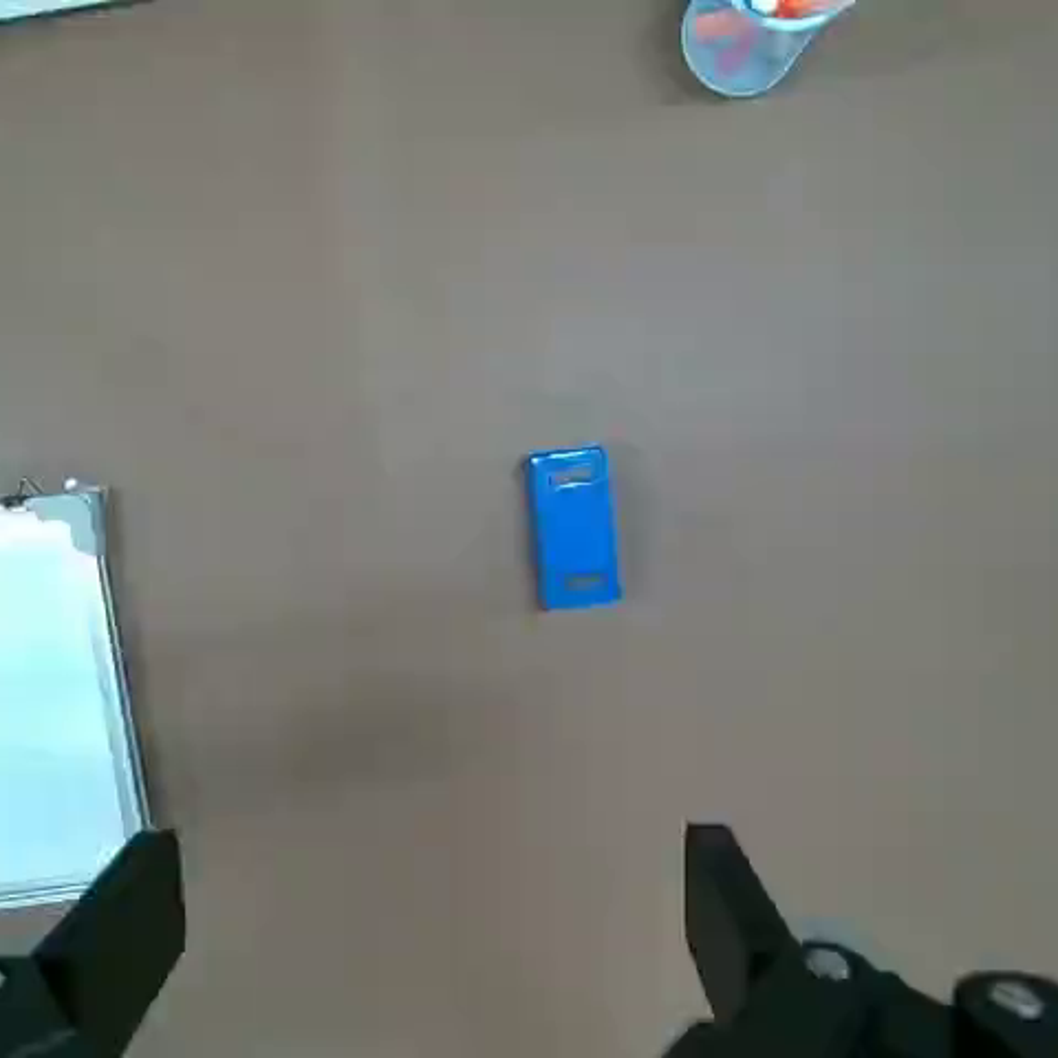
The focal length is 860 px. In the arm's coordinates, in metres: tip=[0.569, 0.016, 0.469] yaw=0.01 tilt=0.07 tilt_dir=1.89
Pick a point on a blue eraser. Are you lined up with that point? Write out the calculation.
Blue eraser: at (569, 490)
Where the gripper would land: (491, 575)
Error right in the picture ≈ 0.054 m
Error up in the picture ≈ 0.061 m
Picture right, in the arm's axes = (cos(yaw), sin(yaw)) = (cos(0.01), sin(0.01)) = (1.000, 0.010)
Picture up, in the arm's axes = (-sin(yaw), cos(yaw)) = (-0.010, 1.000)
Move = error right × picture right + error up × picture up = 0.054 × (1.000, 0.010) + 0.061 × (-0.010, 1.000) = (0.053, 0.062) m
Target = tip + move = (0.569, 0.016) + (0.053, 0.062) = (0.622, 0.078) m
Distance to move = √(0.053² + 0.062²) = 0.082 m
Lined up (within 0.02 m)? 0.082 ≥ 0.02, so no
